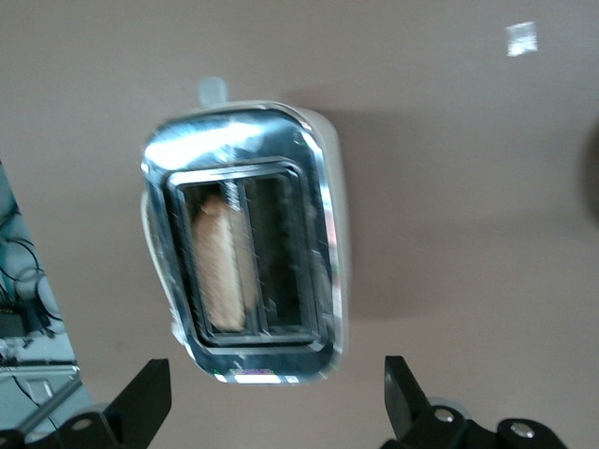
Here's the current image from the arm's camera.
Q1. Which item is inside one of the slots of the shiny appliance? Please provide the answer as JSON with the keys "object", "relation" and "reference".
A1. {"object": "slice of bread", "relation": "in", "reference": "toaster"}

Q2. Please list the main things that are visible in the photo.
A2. Toaster, bread slice, table surface, gripper fingers, cables

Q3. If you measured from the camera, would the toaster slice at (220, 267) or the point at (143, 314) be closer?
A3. That would be the toaster slice at (220, 267).

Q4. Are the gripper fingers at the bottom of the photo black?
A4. Yes, they are black.

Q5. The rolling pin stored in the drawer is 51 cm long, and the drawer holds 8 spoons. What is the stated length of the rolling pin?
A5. The rolling pin is stated to be 51 cm long.

